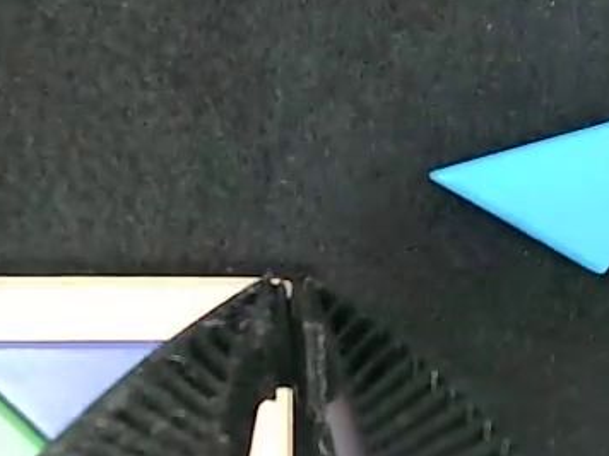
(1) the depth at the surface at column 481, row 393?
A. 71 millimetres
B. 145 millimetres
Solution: B.
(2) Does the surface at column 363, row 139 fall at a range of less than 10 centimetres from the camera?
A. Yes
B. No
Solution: B.
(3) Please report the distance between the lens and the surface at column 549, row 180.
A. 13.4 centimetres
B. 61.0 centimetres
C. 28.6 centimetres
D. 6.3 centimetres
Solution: A.
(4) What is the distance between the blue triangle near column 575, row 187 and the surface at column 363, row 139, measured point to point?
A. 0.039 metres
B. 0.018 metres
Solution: A.
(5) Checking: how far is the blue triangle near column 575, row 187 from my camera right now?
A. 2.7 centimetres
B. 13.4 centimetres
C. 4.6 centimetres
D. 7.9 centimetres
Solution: B.
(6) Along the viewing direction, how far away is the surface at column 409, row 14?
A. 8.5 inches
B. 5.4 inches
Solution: B.
